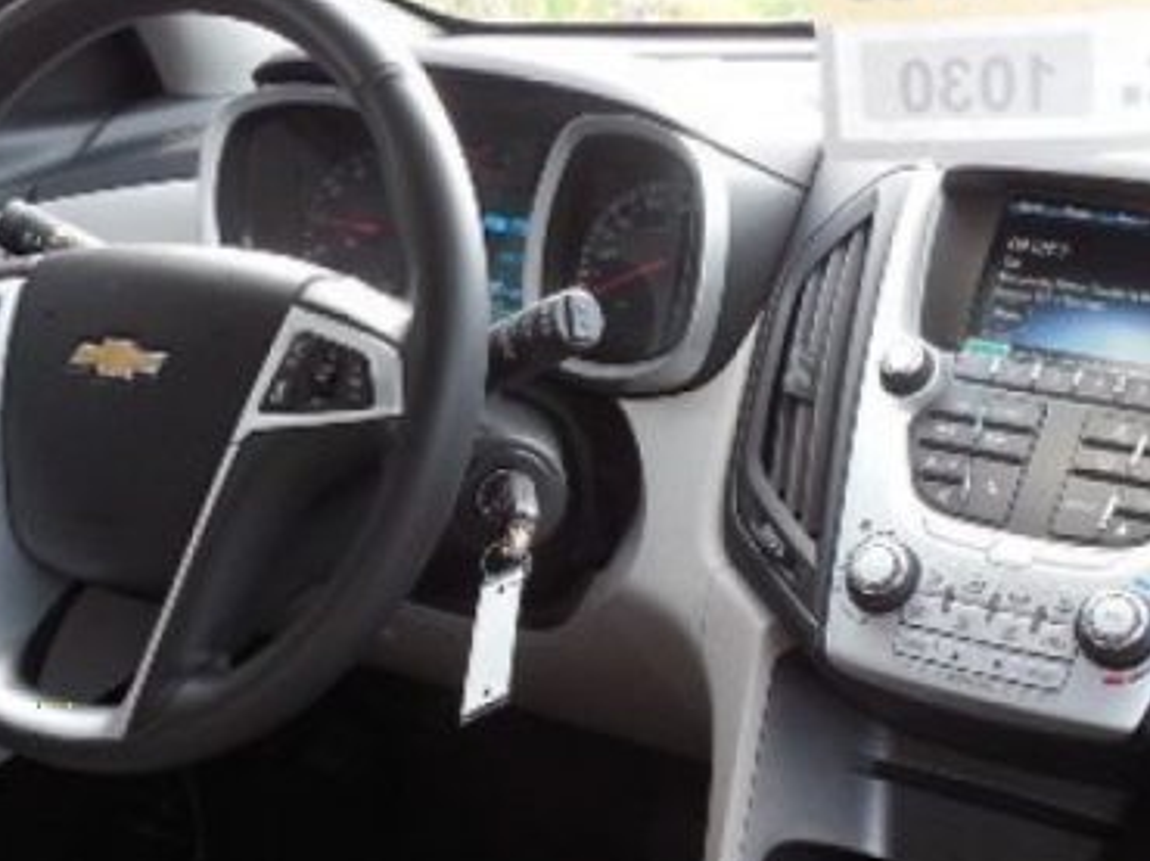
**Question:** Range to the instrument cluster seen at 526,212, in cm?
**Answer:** 179

